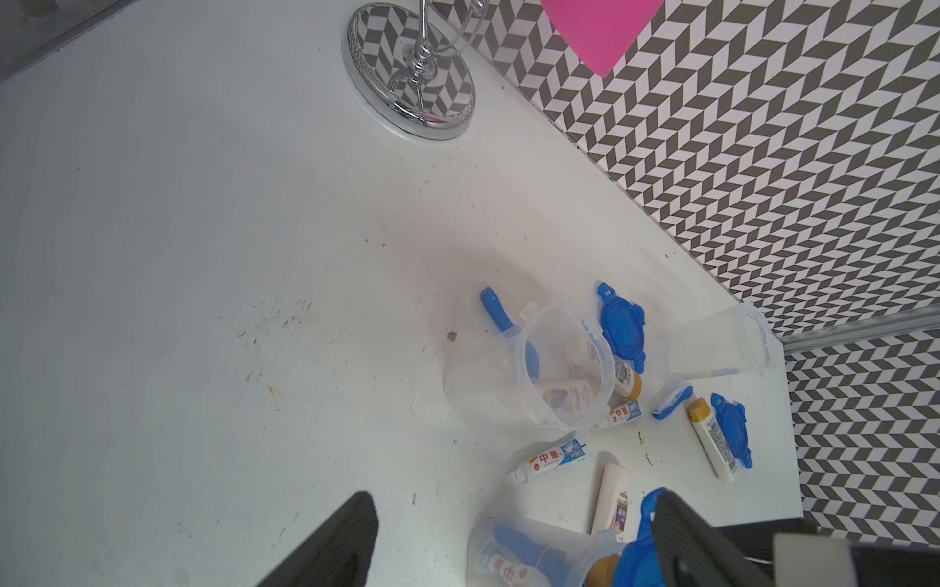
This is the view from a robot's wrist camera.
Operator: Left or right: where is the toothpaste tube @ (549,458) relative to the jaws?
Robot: Right.
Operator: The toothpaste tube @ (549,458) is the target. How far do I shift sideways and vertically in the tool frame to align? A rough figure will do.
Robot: Right: 5 cm and down: 19 cm.
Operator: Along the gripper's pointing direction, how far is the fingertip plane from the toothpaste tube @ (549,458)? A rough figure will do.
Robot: 18 cm.
